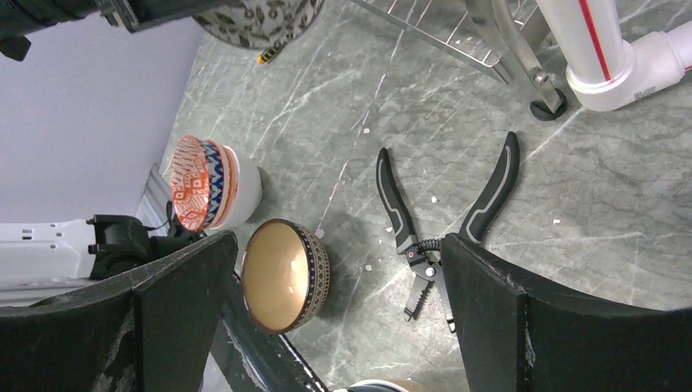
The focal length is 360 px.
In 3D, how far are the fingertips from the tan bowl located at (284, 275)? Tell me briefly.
Close to 10.8 in.
